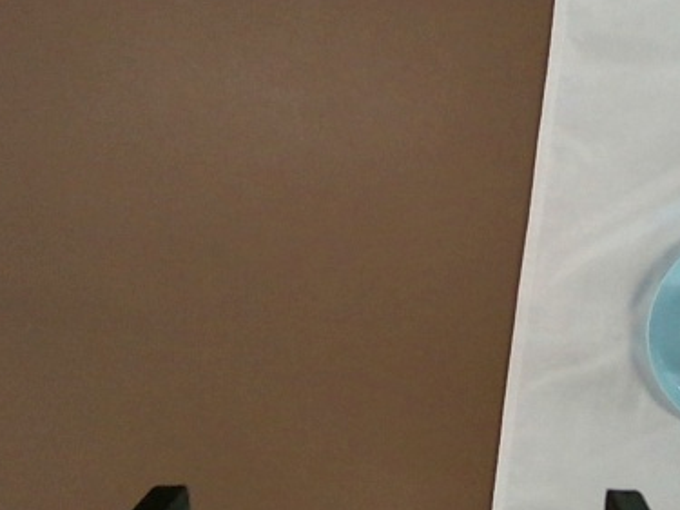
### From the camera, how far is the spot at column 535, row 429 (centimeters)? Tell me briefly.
Close to 61.6 centimetres.

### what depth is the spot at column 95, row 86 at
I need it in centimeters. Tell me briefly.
Depth: 66.8 centimetres.

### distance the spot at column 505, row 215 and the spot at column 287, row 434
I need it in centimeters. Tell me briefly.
Close to 28.7 centimetres.

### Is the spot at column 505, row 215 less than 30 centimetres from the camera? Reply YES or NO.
NO

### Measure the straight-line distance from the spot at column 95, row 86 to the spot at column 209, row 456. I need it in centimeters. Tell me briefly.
Around 35.6 centimetres.

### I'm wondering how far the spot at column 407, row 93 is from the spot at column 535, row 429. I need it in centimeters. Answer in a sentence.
It comes to 32.0 centimetres.

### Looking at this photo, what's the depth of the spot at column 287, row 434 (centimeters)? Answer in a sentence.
It's roughly 66.8 centimetres from the lens.

